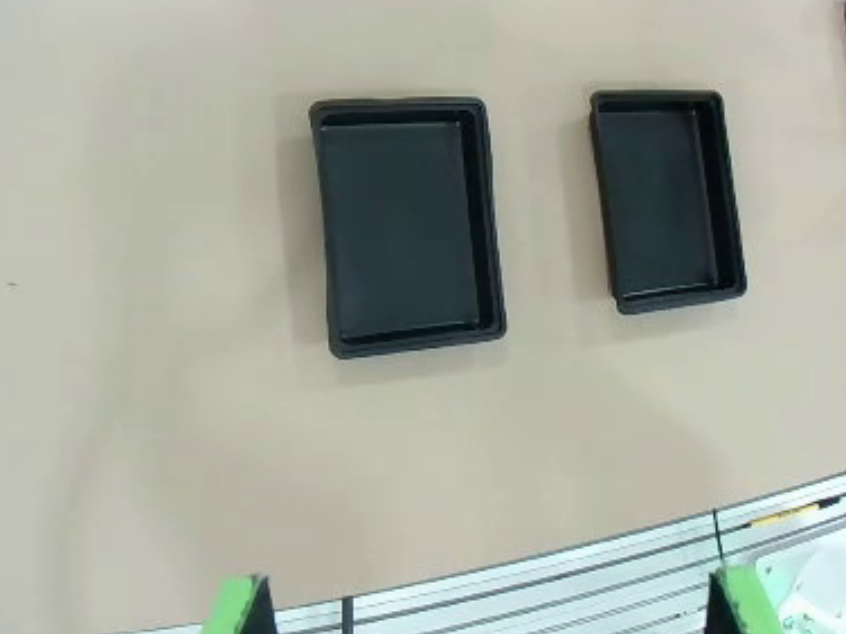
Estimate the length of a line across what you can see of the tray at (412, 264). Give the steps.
Actual span ≈ 13.1 cm
Opposite edges: (324, 231), (492, 217)
Apparent span = √((492 − 324)² + (231 − 217)²) = 169 px
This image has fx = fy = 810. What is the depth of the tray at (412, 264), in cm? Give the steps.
Distance from the camera = focal length × actual span / apparent span = 810 × 13.1 / 169 = 62.8 cm
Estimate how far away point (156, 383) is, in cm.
56.4
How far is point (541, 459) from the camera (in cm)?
67.8
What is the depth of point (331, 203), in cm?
60.3
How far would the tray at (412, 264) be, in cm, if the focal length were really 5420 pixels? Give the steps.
Distance from the camera = focal length × actual span / apparent span = 5420 × 13.1 / 169 = 420.1 cm
